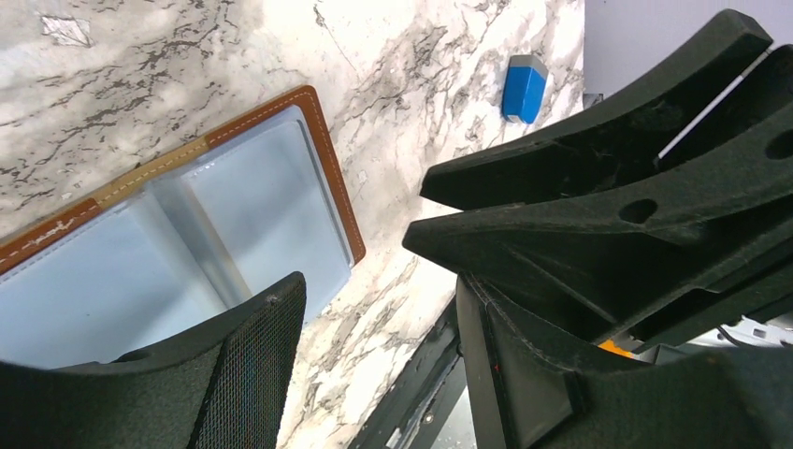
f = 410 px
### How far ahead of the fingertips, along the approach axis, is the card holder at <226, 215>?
2.4 cm.

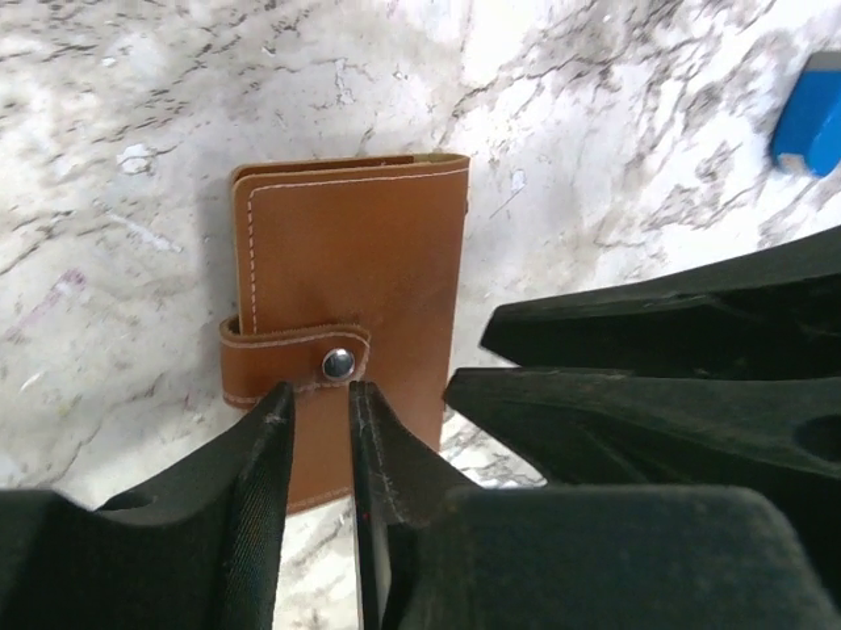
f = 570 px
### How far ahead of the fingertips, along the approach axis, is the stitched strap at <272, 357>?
0.9 cm.

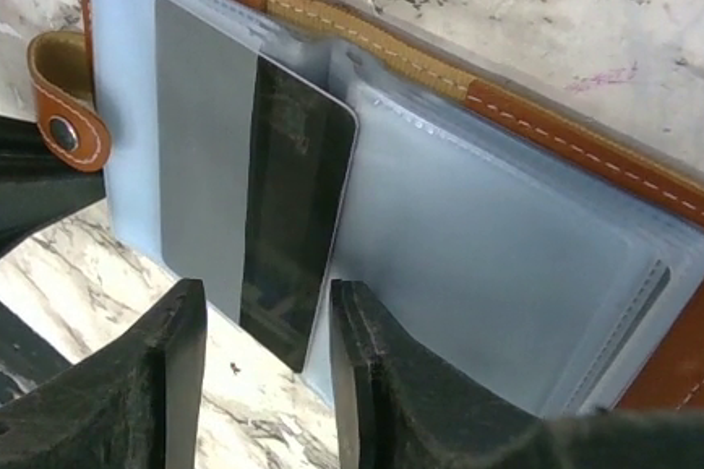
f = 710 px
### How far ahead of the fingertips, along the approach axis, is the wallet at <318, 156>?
1.4 cm.

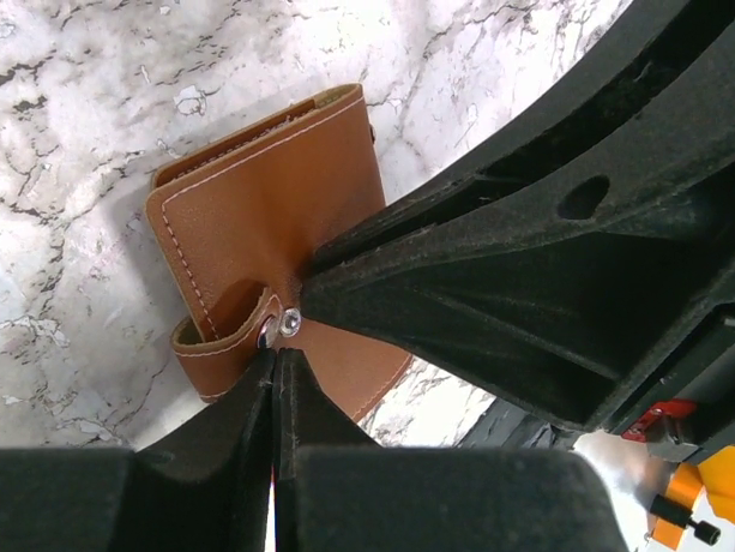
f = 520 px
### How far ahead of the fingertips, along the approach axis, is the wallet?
2.2 cm.

